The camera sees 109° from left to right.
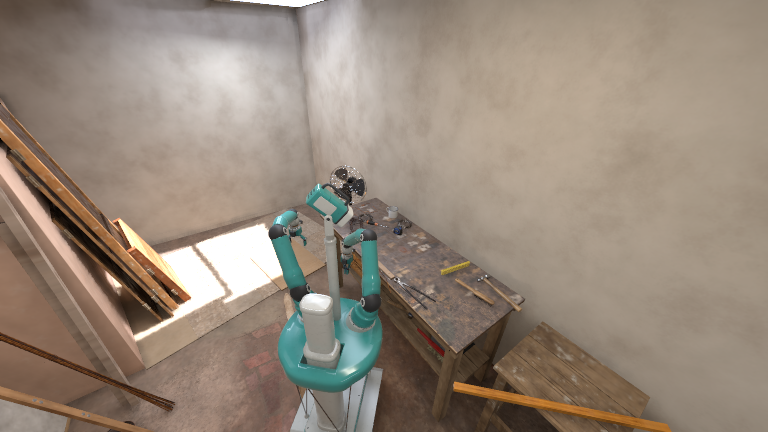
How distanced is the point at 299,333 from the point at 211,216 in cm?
306.9

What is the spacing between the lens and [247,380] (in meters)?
2.099

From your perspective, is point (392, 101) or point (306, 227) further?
point (306, 227)

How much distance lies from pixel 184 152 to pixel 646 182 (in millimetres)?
4131

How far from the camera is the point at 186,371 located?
7.049ft

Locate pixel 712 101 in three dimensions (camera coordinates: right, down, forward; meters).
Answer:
(1.134, -0.395, 0.947)

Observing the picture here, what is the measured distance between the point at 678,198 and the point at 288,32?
3.932 metres

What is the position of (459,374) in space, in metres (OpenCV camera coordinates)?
(0.506, 1.063, 1.839)

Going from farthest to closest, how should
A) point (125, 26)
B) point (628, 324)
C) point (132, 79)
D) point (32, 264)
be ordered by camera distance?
1. point (132, 79)
2. point (125, 26)
3. point (32, 264)
4. point (628, 324)

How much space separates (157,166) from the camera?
10.458 feet

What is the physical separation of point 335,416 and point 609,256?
1.677m

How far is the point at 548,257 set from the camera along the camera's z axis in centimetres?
159.4

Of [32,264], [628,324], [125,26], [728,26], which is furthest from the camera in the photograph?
[125,26]

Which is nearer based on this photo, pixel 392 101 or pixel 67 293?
pixel 67 293

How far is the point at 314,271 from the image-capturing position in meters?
3.113

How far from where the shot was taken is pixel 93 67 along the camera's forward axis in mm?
2588

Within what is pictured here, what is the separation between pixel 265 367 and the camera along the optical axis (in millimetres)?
2187

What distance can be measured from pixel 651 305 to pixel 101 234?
11.222 ft

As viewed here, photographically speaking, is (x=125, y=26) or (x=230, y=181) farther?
(x=230, y=181)

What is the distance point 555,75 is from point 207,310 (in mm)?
3253

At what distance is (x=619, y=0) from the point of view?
1.061 metres

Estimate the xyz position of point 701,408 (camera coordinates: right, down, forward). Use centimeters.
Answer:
(140.5, 85.2, 121.4)

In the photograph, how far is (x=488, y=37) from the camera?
59.61 inches
